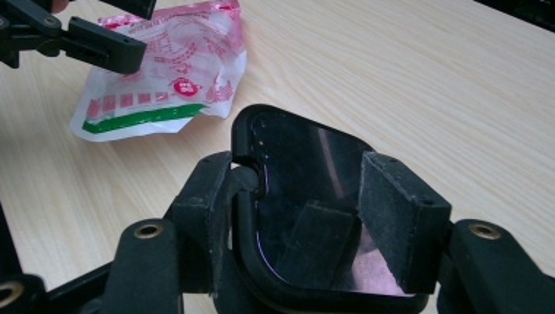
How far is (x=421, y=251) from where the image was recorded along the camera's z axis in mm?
74

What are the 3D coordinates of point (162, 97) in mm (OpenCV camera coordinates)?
(-87, -45, 238)

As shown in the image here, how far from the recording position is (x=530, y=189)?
25.0cm

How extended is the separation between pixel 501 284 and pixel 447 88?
319 mm

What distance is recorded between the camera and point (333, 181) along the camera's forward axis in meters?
0.138

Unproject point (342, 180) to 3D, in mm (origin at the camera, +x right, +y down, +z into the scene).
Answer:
(29, 10, 142)

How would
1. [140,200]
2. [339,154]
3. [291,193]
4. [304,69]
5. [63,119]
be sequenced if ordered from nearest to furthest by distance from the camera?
[291,193] < [339,154] < [140,200] < [63,119] < [304,69]

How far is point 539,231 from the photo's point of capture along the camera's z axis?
8.95 inches

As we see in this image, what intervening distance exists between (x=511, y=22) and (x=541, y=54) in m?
0.075

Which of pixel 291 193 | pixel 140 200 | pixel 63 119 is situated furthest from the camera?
pixel 63 119

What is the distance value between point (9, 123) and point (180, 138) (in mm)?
151

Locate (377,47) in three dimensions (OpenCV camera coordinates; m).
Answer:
(0.115, -0.126, 0.367)

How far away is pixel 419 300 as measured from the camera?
0.100 m

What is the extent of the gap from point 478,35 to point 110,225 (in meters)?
0.453

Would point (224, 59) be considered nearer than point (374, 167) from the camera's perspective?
No

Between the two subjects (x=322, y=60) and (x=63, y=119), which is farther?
(x=322, y=60)

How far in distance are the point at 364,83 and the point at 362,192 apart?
24.4cm

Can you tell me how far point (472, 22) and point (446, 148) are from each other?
24.9cm

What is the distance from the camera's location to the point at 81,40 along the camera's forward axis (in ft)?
0.553

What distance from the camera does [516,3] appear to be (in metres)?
1.398

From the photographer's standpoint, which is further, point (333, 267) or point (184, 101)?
point (184, 101)

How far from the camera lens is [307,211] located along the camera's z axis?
0.115 metres

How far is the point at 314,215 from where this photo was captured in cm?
11.4
